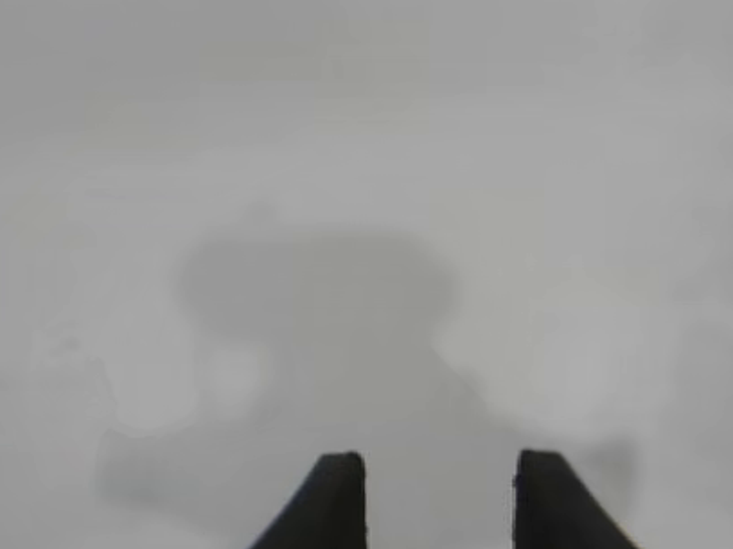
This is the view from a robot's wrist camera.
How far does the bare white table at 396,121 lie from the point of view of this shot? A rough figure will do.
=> 303 millimetres.
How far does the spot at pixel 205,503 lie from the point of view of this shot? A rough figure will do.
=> 314 millimetres.
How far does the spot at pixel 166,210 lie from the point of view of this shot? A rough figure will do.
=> 312 millimetres.
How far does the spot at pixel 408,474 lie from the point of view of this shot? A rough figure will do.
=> 306 millimetres.
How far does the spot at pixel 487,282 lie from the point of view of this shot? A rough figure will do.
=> 301 millimetres.
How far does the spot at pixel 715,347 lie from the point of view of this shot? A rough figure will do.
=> 293 millimetres.
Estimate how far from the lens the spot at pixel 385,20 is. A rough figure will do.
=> 303 millimetres.
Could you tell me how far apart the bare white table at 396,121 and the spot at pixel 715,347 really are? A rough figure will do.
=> 127 millimetres.
